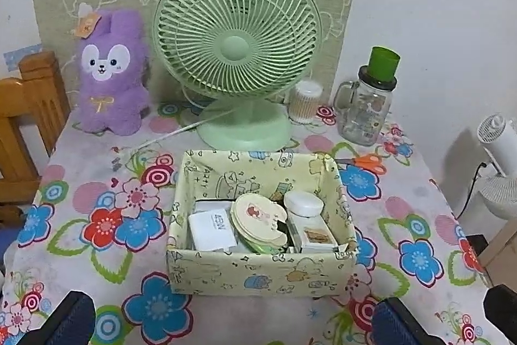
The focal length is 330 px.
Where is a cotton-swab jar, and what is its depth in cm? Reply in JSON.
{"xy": [306, 102], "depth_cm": 60.4}
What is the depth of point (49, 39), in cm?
52.3
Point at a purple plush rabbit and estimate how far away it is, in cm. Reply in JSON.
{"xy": [111, 78], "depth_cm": 51.2}
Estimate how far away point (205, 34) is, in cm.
36.7
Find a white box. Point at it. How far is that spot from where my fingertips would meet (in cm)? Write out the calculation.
Where the fingertips would meet: pixel (230, 285), depth: about 13.1 cm
White box: pixel (211, 228), depth: about 37.7 cm
Ahead = object depth - fingertip depth = 37.7 - 13.1 = 24.6 cm
Right of the fingertips: about -2.2 cm
Down from the fingertips: about -0.1 cm
Straight-line distance = sqrt(ahead^2 + right^2 + down^2) = sqrt(24.6^2 + (-2.2)^2 + (-0.1)^2) = 24.7 cm
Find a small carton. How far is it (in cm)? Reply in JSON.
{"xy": [317, 239], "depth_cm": 36.4}
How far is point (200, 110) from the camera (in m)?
0.649
